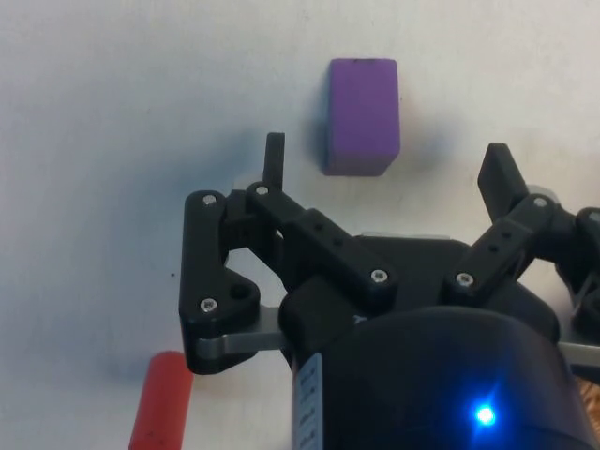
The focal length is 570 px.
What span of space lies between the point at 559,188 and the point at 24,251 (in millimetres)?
281

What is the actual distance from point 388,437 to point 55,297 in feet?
0.908

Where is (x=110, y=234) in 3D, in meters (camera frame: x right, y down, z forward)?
(-0.101, 0.000, 0.301)

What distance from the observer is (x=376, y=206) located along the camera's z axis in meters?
0.295

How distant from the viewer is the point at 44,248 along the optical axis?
306mm

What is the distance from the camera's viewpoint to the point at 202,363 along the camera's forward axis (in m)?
0.148

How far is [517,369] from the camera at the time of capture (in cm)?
10.8

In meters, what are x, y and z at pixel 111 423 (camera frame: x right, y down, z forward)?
(-0.134, 0.132, 0.403)

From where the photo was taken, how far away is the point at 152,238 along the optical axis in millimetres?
304

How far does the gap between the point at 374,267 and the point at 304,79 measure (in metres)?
0.140

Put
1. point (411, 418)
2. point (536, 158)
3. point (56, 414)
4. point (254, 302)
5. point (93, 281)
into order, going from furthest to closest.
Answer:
point (56, 414) → point (93, 281) → point (536, 158) → point (254, 302) → point (411, 418)

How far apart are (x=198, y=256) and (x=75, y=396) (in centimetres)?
27.7

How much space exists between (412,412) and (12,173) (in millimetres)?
246

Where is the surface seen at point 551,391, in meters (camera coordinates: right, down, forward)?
(0.047, 0.029, 0.108)

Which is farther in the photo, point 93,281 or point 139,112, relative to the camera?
point 93,281

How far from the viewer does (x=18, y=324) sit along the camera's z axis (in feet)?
1.117

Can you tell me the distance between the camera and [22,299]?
328mm

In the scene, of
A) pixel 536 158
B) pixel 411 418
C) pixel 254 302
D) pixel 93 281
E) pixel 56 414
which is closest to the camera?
pixel 411 418

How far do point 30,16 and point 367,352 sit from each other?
206 millimetres

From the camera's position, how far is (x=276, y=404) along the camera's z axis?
39.7 centimetres

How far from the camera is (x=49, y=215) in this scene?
0.961 feet
